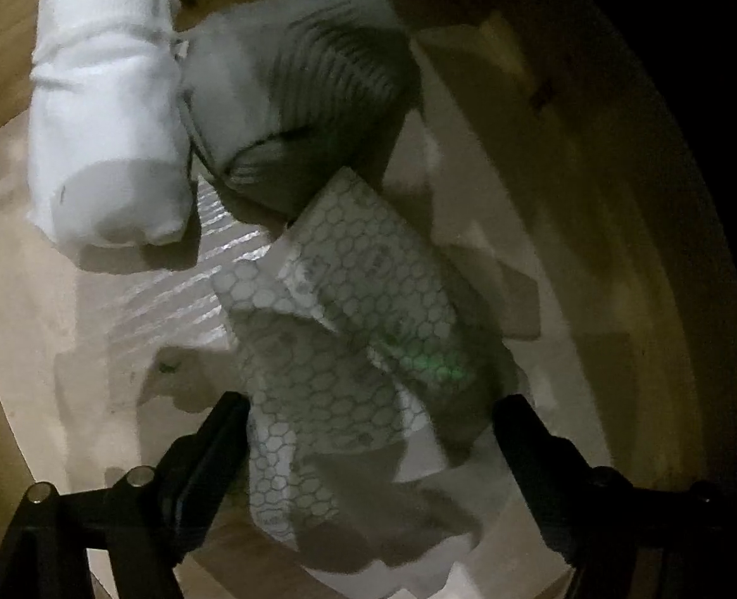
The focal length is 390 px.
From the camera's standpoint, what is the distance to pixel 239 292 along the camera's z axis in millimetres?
106

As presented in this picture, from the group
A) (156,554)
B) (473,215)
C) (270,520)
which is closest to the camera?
(156,554)

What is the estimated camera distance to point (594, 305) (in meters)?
0.14

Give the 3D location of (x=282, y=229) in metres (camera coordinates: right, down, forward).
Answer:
(-0.028, -0.023, 0.124)

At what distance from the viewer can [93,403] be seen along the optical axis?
0.10 m

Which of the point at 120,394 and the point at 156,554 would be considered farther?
the point at 120,394

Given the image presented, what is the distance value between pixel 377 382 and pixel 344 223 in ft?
0.15

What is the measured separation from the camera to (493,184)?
143mm

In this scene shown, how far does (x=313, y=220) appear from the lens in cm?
10.9

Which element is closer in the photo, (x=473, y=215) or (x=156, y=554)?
(x=156, y=554)

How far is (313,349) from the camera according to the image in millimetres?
104

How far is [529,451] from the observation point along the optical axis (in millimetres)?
85

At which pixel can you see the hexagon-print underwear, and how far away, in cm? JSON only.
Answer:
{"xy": [342, 360], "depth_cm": 10.5}

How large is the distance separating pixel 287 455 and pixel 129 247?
85mm

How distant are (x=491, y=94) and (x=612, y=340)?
121 millimetres

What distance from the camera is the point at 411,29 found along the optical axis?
0.465 ft

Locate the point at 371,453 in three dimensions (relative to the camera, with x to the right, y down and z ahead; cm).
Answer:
(0.1, 4.3, 10.3)

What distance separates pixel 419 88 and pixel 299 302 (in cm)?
10.1
